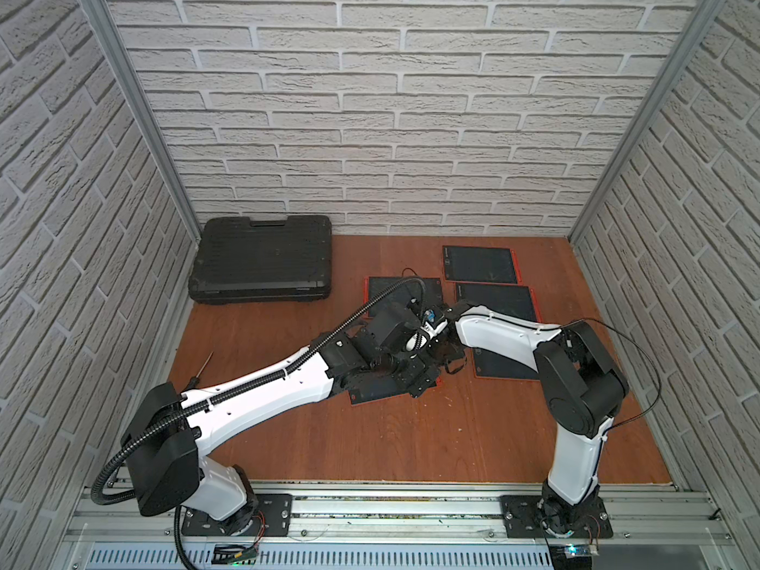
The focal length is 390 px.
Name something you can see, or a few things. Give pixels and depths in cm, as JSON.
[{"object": "red tablet", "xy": [481, 264], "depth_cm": 116.1}, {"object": "red tablet", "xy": [409, 304], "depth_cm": 82.1}, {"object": "black plastic tool case", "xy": [237, 259], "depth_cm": 106.9}]
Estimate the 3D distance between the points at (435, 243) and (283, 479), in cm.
76.8
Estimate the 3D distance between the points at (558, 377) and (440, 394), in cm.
44.5
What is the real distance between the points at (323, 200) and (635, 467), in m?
0.994
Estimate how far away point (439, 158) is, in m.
1.062
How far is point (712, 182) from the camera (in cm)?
76.8
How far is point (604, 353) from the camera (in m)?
0.534
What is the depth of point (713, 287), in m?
0.764
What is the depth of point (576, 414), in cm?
50.5
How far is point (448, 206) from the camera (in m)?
1.187
